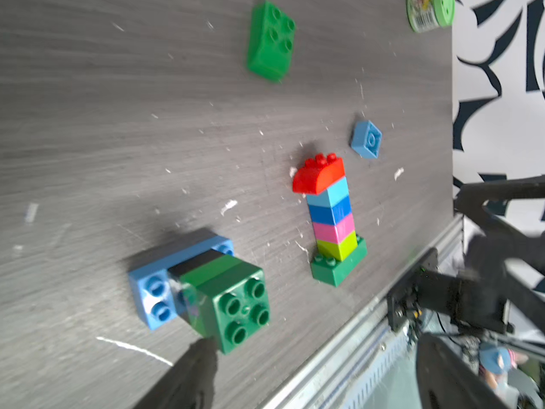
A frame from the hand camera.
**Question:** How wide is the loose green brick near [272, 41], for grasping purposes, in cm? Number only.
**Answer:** 3.6

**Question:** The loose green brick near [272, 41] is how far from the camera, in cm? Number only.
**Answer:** 22.8

